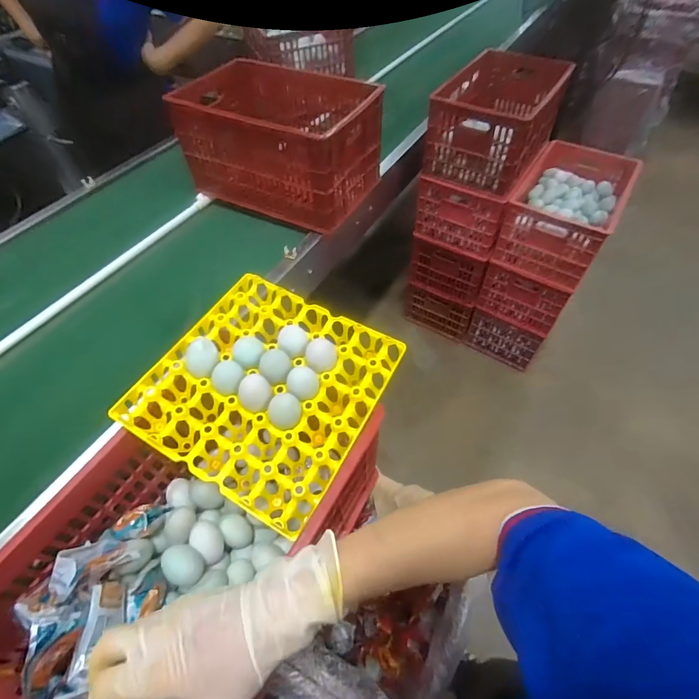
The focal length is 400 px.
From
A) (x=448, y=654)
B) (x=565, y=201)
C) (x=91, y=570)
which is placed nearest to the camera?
(x=91, y=570)

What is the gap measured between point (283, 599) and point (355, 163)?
0.997 m

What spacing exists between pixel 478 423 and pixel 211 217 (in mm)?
1326

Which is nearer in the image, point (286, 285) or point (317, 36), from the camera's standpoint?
point (286, 285)

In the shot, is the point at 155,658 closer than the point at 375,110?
Yes

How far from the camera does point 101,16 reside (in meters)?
1.201

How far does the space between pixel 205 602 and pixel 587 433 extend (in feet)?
6.136

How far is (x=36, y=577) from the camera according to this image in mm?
500

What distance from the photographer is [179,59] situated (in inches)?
56.96

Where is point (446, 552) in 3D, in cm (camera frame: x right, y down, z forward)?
(7.4, 15.5, 30.2)

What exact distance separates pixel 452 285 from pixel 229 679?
161.2 centimetres

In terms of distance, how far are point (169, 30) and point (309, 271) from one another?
3.630 feet

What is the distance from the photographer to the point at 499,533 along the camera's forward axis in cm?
30.0

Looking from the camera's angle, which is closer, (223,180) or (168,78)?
(223,180)

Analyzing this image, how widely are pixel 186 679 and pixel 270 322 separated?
1.459ft

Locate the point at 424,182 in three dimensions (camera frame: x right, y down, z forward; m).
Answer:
(0.277, -0.619, 1.472)

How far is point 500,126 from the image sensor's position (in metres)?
1.213

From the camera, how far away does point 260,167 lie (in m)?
1.020

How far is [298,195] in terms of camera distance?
99.9 centimetres

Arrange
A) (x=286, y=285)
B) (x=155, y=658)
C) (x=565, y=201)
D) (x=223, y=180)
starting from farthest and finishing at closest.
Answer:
(x=565, y=201), (x=223, y=180), (x=286, y=285), (x=155, y=658)

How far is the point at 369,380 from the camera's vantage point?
0.556 m

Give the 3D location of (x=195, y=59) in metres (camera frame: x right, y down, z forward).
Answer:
(-0.592, -1.112, 1.523)

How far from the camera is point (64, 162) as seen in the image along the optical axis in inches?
85.48
